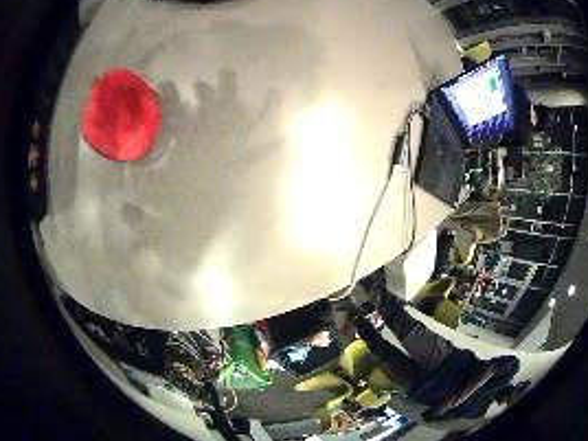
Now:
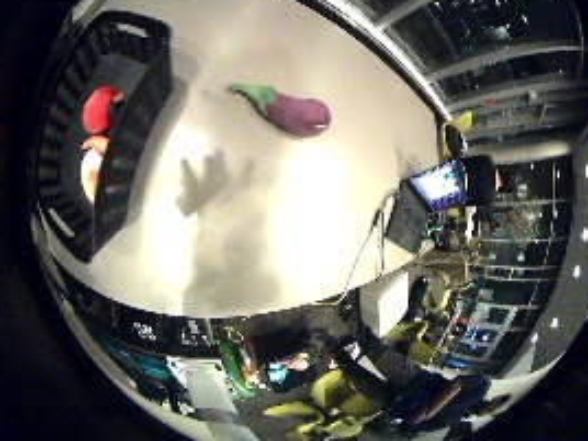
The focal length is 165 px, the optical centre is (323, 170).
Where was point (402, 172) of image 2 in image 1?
[426, 78]
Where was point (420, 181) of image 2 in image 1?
[455, 91]
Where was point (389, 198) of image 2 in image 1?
[414, 116]
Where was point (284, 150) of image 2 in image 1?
[177, 29]
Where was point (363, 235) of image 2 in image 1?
[376, 182]
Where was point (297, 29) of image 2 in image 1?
out of view
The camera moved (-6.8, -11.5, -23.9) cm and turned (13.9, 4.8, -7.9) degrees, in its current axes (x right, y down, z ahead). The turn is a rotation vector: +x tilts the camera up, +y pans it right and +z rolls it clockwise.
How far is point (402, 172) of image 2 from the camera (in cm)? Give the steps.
Same point in image 1: (426, 78)
Lens distortion: too large to triangulate
Depth ≈ 67.3 cm
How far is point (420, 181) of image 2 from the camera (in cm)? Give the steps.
Same point in image 1: (455, 91)
Lens distortion: too large to triangulate
Depth ≈ 62.7 cm
